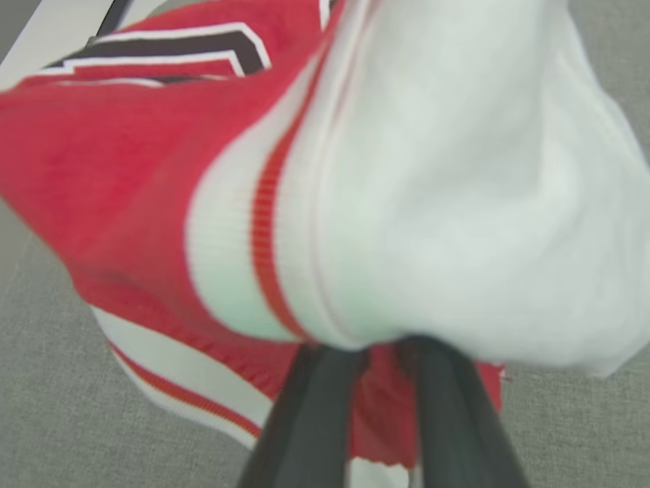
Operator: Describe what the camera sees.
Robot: A red and white garment, which looks like a sports jersey, hangs bunched up in front of a dark two-fingered gripper. Its white part is close to the camera and blurry. Behind it is a plain grey, woven-looking surface.
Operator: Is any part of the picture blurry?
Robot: Yes, some of it is.
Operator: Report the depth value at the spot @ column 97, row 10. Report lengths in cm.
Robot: 58.1 cm
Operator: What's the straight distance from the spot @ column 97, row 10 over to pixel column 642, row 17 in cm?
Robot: 63.5 cm
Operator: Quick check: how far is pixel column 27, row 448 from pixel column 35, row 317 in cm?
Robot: 6.1 cm
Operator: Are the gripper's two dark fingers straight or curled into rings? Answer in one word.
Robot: Straight
